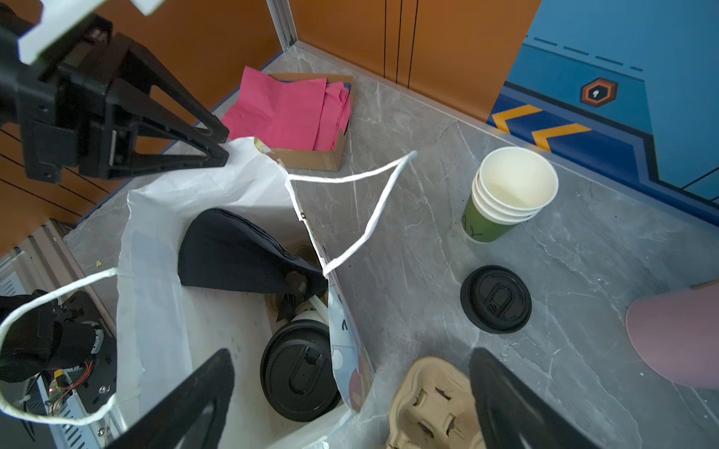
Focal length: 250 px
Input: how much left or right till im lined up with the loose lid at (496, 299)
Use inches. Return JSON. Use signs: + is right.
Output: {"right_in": 8.0}
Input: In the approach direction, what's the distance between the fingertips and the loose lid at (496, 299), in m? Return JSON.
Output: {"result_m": 0.209}
